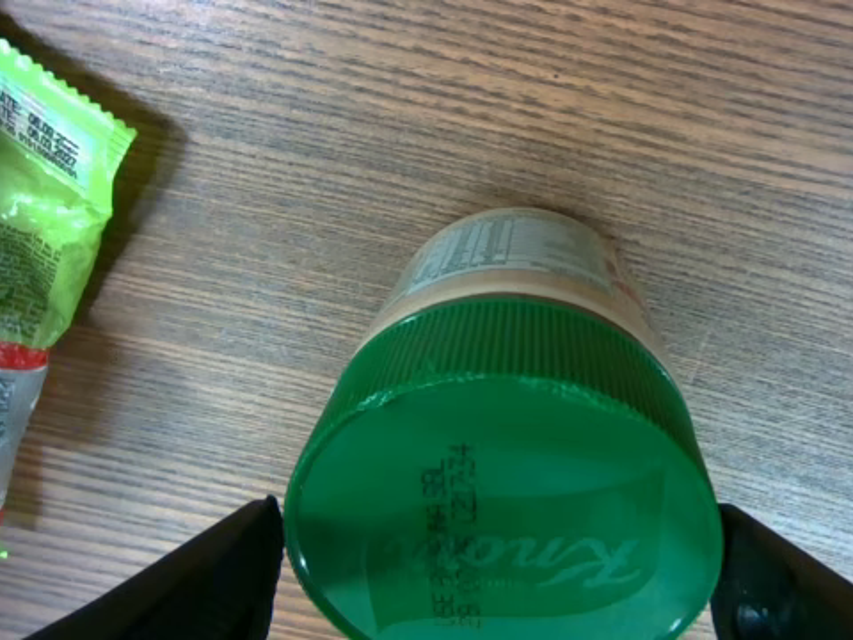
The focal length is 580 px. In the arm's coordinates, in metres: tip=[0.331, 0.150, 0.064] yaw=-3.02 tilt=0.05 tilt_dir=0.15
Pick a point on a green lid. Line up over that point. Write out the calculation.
Green lid: pixel (500, 498)
Where the gripper would land: (490, 530)
Offset right in the image ≈ 0.002 m
Offset up in the image ≈ 0.015 m
Image right, in the arm's axes = (cos(yaw), sin(yaw)) = (cos(-3.02), sin(-3.02)) = (-0.993, -0.121)
Image up, in the arm's axes = (-sin(yaw), cos(yaw)) = (0.121, -0.993)
Move = offset right · image right + offset up · image up = 0.002 · (-0.993, -0.121) + 0.015 · (0.121, -0.993) = (0.000, -0.015) m
Target = tip + move = (0.331, 0.150) + (0.000, -0.015) = (0.331, 0.135) m
Distance to move = √(0.000² + (-0.015)²) = 0.015 m
Lined up before moving (within 0.02 m)? 0.015 < 0.02, so yes
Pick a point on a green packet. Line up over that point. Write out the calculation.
Green packet: pixel (0, 214)
Where the gripper would land: (490, 530)
Offset right in the image ≈ -0.130 m
Offset up in the image ≈ 0.033 m
Image right, in the arm's axes = (cos(yaw), sin(yaw)) = (cos(-3.02), sin(-3.02)) = (-0.993, -0.121)
Image up, in the arm's axes = (-sin(yaw), cos(yaw)) = (0.121, -0.993)
Move = offset right · image right + offset up · image up = -0.130 · (-0.993, -0.121) + 0.033 · (0.121, -0.993) = (0.133, -0.017) m
Target = tip + move = (0.331, 0.150) + (0.133, -0.017) = (0.464, 0.133) m
Distance to move = √(0.133² + (-0.017)²) = 0.134 m
Lined up before moving (within 0.02 m)? 0.134 ≥ 0.02, so no
